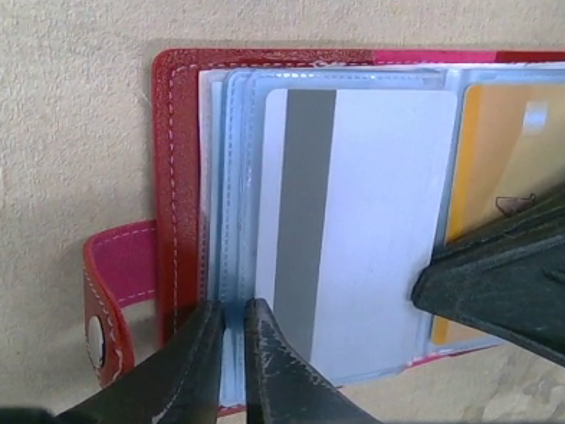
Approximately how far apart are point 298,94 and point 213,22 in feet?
0.085

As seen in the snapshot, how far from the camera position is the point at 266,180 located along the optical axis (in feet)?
0.454

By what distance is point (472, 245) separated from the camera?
0.166m

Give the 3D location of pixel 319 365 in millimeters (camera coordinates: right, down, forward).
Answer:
(11, 45, 164)

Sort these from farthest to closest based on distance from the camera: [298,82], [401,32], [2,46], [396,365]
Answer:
[396,365]
[401,32]
[298,82]
[2,46]

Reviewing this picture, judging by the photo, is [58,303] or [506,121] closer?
[58,303]

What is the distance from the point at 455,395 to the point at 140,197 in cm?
14.5

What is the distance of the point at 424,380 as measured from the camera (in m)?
0.202

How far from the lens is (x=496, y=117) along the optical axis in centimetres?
16.5

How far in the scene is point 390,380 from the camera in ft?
0.635

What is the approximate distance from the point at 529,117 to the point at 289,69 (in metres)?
0.082

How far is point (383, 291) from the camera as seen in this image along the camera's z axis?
0.164 meters

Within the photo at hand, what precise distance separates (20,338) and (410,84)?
0.383ft

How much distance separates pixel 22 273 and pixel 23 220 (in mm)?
13

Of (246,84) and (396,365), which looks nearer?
(246,84)

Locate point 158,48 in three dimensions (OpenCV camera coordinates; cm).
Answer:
(-2.8, -3.8, 12.7)

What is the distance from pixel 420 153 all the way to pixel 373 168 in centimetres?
1.5

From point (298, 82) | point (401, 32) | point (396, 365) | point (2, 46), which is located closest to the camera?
point (2, 46)

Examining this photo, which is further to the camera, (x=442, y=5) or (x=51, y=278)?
(x=442, y=5)

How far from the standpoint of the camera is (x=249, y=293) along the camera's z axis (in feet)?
0.485

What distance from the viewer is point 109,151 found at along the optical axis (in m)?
0.129

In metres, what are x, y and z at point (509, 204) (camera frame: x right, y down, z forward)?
(0.072, -0.002, 0.179)

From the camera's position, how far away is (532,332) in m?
0.163
